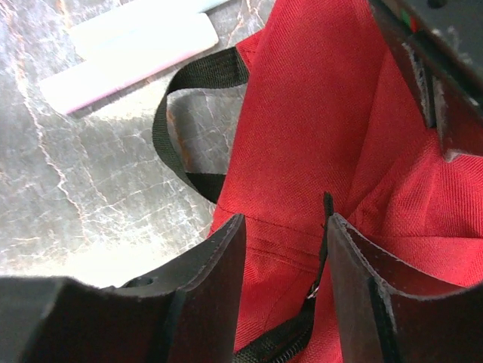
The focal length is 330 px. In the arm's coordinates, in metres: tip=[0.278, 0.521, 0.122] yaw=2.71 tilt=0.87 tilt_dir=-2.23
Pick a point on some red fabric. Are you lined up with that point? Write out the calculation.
Red fabric: pixel (479, 218)
Where the gripper would land if lowered vertically: (276, 212)
Gap right in the picture ~ 0.096 m
Gap up in the picture ~ -0.002 m
Picture right, in the arm's axes = (cos(yaw), sin(yaw)) = (cos(2.71), sin(2.71)) = (-0.908, 0.418)
Picture up, in the arm's axes = (-sin(yaw), cos(yaw)) = (-0.418, -0.908)
Move = gap right * picture right + gap up * picture up = 0.096 * (-0.908, 0.418) + (-0.002) * (-0.418, -0.908) = (-0.086, 0.042) m
Goal = tip + move = (0.278, 0.521) + (-0.086, 0.042) = (0.192, 0.563) m
Length of the move = sqrt((-0.086)**2 + 0.042**2) = 0.096 m
Lined up (within 0.02 m)? 0.096 >= 0.02, so no
